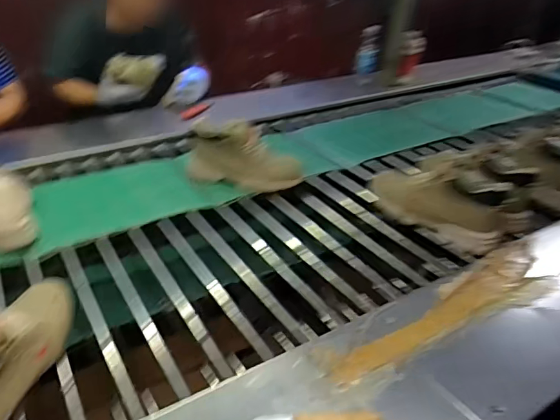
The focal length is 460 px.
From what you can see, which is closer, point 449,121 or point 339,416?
point 339,416

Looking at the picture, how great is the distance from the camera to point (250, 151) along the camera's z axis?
1.059 meters

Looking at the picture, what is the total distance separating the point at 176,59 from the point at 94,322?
1198 mm

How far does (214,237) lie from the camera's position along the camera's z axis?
3.156 ft

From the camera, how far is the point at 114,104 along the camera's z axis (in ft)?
4.886

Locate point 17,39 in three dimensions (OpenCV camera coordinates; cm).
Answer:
(-82.5, -53.9, 134.4)

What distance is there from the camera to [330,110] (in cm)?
171.3

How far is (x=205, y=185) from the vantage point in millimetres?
1107

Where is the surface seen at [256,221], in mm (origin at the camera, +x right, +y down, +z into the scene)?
(-54, 25, 996)

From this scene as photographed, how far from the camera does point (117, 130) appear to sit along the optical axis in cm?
153.5

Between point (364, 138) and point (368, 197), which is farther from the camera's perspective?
point (364, 138)

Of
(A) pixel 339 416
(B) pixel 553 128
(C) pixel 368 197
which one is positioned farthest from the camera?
(B) pixel 553 128

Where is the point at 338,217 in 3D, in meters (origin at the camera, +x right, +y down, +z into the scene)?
(0.128, 0.016, 1.064)

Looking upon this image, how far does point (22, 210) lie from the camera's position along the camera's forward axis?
887 millimetres

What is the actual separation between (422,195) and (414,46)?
0.925 metres

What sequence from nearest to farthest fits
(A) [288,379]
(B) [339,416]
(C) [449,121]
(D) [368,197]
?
(B) [339,416] → (A) [288,379] → (D) [368,197] → (C) [449,121]

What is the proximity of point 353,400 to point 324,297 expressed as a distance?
21.9 centimetres

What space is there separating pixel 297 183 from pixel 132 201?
395mm

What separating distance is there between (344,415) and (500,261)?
20.93 inches

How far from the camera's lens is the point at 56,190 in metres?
1.042

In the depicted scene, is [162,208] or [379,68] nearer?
[162,208]

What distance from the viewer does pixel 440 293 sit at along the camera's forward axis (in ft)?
2.559

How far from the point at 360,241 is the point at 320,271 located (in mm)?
137
